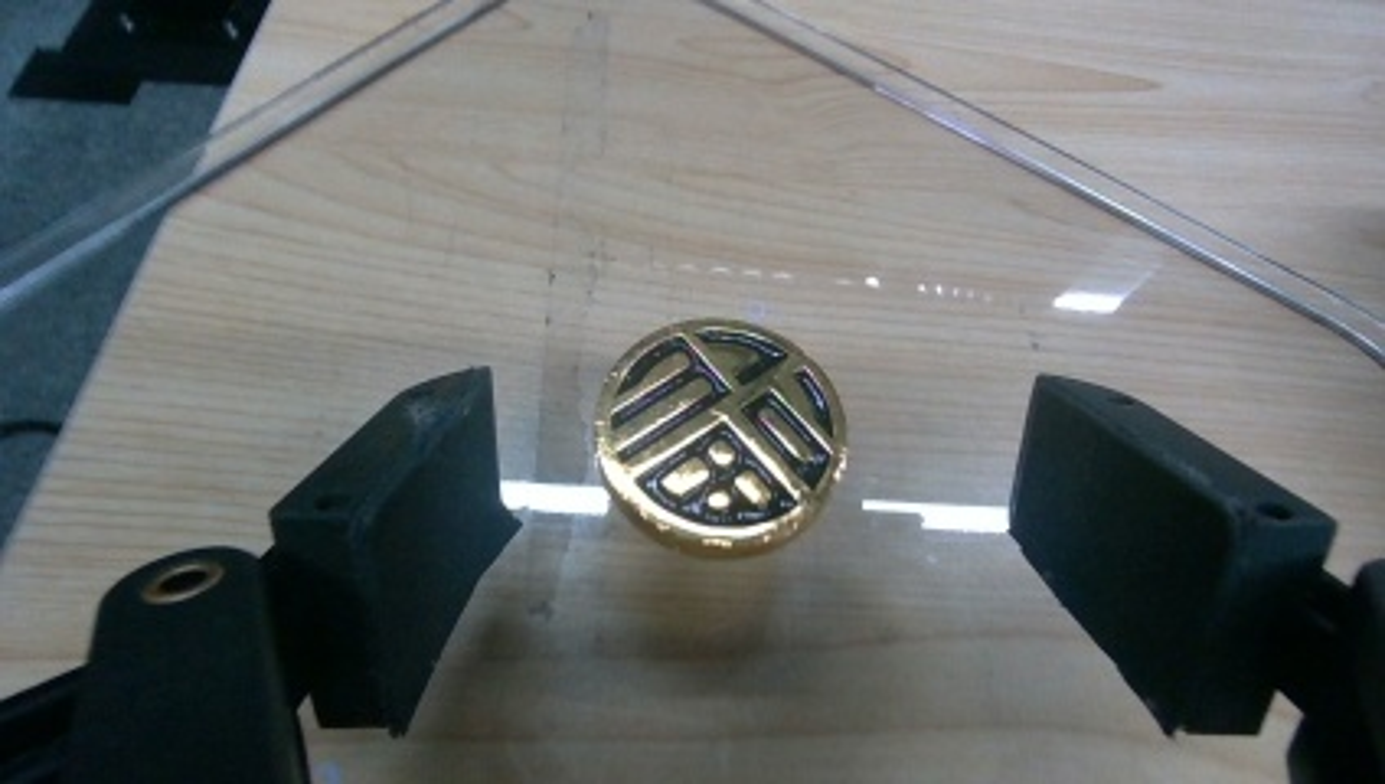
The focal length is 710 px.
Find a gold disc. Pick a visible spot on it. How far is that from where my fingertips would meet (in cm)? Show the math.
Where the fingertips would meet: pixel (753, 439), depth ≈ 11.4 cm
Gold disc: pixel (720, 406), depth ≈ 9.3 cm
Ahead = object depth - fingertip depth = 9.3 - 11.4 = -2.1 cm
Right of the fingertips ≈ -0.6 cm
Down from the fingertips ≈ -0.6 cm
Total distance = √(ahead² + right² + down²) = √((-2.1)² + (-0.6)² + (-0.6)²) = 2.3 cm
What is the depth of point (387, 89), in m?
0.165
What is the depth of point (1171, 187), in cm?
17.5
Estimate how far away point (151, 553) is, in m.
0.109
